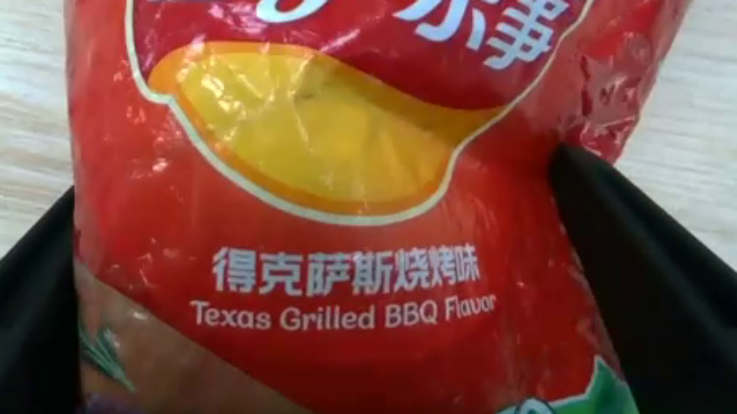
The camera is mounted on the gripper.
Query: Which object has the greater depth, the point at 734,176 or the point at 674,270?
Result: The point at 734,176
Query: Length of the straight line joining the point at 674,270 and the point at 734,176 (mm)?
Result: About 82 mm
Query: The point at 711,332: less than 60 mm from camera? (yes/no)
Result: No
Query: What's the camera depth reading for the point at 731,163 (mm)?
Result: About 156 mm
